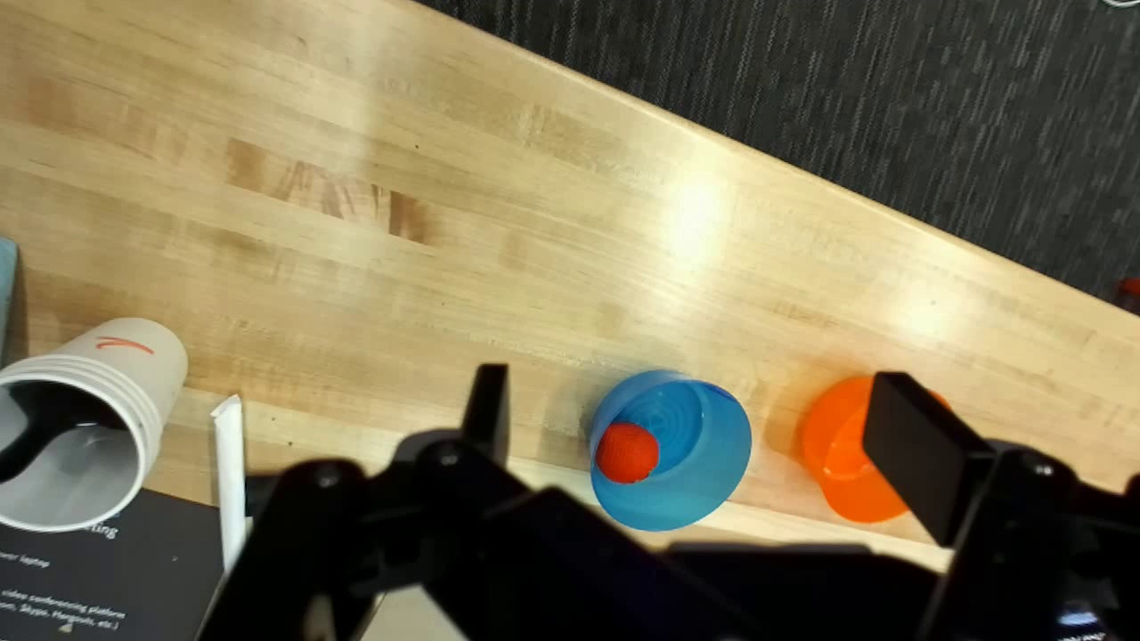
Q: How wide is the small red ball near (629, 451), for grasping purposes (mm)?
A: 42mm
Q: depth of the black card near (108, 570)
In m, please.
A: 0.418m
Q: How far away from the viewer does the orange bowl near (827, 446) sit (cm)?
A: 50.2cm
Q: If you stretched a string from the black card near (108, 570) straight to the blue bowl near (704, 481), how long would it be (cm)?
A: 40.5cm
